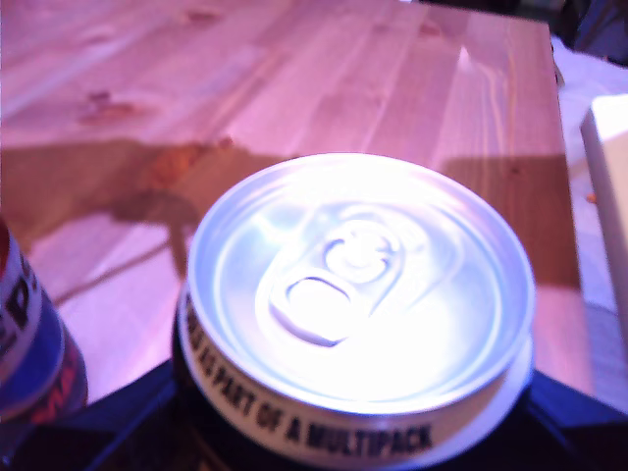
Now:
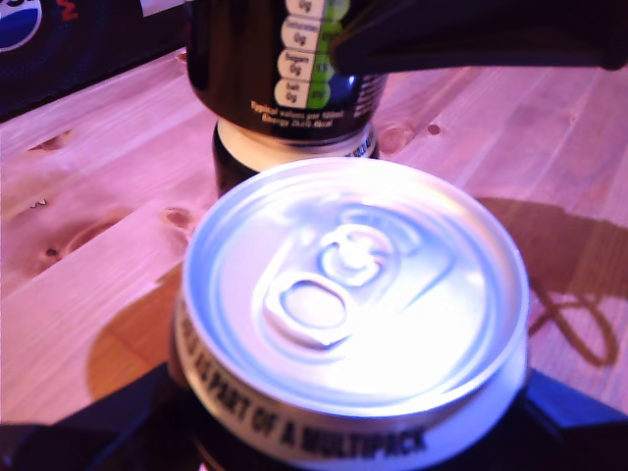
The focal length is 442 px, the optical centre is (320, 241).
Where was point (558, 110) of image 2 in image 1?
[367, 93]
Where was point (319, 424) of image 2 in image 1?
moved
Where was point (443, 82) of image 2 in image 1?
[236, 89]
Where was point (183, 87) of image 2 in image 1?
out of view
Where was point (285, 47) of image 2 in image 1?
out of view
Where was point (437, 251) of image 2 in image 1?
moved
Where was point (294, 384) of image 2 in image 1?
moved
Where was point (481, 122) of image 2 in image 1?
[282, 123]
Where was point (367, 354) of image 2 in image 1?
moved
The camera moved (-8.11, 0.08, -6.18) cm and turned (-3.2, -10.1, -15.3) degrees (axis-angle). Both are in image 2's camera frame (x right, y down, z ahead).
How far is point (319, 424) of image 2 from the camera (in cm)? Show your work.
Same point in image 1: it moved, so can't triangulate
Depth ≈ 6.4 cm
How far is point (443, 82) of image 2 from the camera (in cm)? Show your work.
Same point in image 1: (236, 89)
Lens distortion: small
Corrected for the turn = (236, 89) rotated by (3.2, 10.1, 15.3) degrees = (360, 56)
Parallax in x = 360 − 443 = -83 px
Pixels from centre = 360 − 320 = 40 px
Depth = (focal length × move right − pixels from centre × move ahead) / parallax = (442 × (-8.11) − 40 × (-6.18)) / (-83) = (-3584.62 − (-247.2)) / (-83) = -3337.42 / (-83) = 40.2 cm
